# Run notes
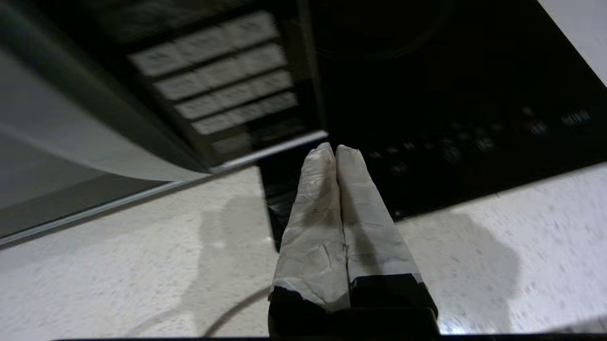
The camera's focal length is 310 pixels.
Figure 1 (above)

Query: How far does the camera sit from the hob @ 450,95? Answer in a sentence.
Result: The hob @ 450,95 has a depth from the camera of 28.4 centimetres.
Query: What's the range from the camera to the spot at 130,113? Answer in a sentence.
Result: From where the picture was taken, the spot at 130,113 is about 15.6 centimetres away.
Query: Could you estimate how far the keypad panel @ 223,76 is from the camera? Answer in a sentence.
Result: The camera sees the keypad panel @ 223,76 at a depth of 16.7 centimetres.
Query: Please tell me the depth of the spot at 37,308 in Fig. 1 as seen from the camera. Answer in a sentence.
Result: The spot at 37,308 in Fig. 1 lies at roughly 27.9 centimetres from the camera.
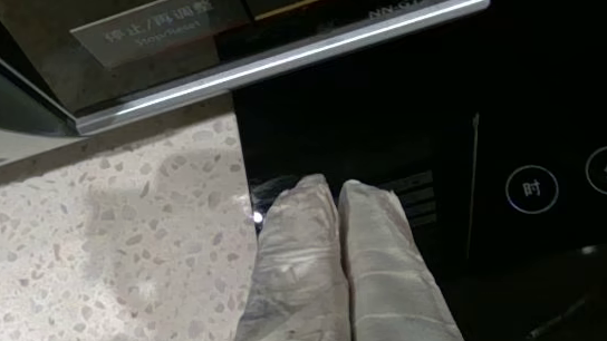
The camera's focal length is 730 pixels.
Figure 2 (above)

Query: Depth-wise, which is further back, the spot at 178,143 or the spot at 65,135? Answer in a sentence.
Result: For the spot at 178,143 versus the spot at 65,135, the deeper object is the spot at 178,143.
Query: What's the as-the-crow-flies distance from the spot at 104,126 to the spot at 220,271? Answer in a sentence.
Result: From the spot at 104,126 to the spot at 220,271 it is 5.0 centimetres.
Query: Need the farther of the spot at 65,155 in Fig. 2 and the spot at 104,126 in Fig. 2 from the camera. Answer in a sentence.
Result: Between the spot at 104,126 in Fig. 2 and the spot at 65,155 in Fig. 2, the one that lies farther from the camera is the spot at 65,155 in Fig. 2.
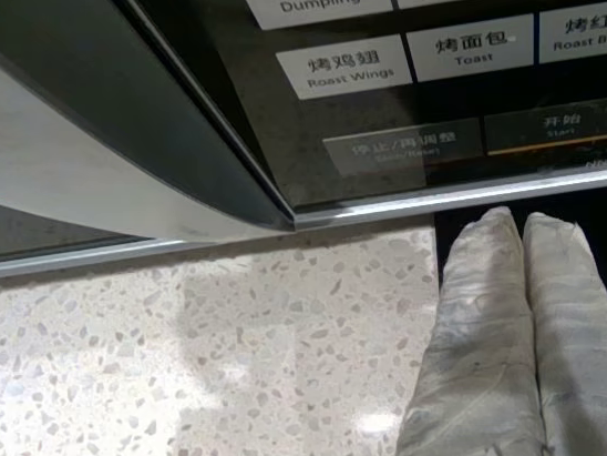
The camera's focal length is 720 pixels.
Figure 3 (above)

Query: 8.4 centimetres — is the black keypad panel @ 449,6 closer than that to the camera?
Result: No
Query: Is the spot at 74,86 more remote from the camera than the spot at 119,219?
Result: No
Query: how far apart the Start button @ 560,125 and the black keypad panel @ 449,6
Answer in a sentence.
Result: The distance of the Start button @ 560,125 from the black keypad panel @ 449,6 is about 4.7 centimetres.
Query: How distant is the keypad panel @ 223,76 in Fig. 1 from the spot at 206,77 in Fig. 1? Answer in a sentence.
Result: The actual distance between the spot at 206,77 in Fig. 1 and the keypad panel @ 223,76 in Fig. 1 is close to 0.9 centimetres.
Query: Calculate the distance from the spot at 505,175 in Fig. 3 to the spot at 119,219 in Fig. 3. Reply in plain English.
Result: Straight-line distance, the spot at 505,175 in Fig. 3 to the spot at 119,219 in Fig. 3: 8.8 centimetres.
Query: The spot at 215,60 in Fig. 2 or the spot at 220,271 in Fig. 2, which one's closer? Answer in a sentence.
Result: Out of the spot at 220,271 in Fig. 2 and the spot at 215,60 in Fig. 2, closest to the camera is the spot at 215,60 in Fig. 2.
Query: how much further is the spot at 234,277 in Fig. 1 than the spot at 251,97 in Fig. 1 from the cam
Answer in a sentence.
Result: The distance from the camera to the spot at 234,277 in Fig. 1 minus the distance to the spot at 251,97 in Fig. 1 comes out to 7.2 centimetres.
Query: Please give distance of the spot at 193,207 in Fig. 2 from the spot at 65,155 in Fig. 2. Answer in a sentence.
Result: The 3D distance between the spot at 193,207 in Fig. 2 and the spot at 65,155 in Fig. 2 comes to 4.6 centimetres.
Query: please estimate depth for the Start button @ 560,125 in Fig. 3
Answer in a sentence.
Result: The estimated depth of the Start button @ 560,125 in Fig. 3 from the camera is 15.1 centimetres.
